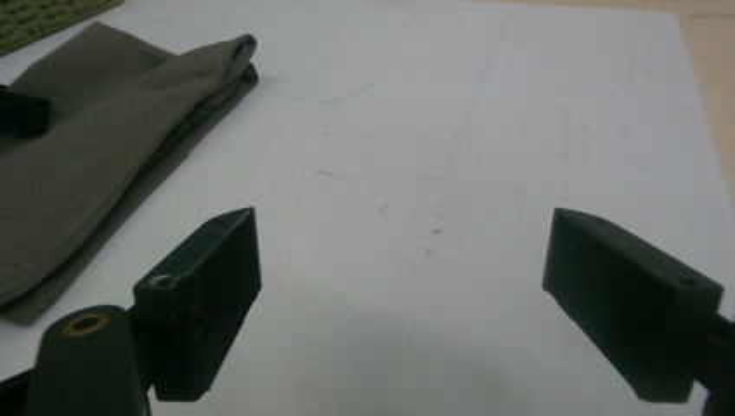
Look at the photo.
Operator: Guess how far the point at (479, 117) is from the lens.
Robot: Estimated at 0.226 m.
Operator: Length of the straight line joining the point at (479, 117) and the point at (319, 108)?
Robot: About 0.102 m.
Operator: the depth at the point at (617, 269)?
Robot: The point at (617, 269) sits about 0.075 m away.
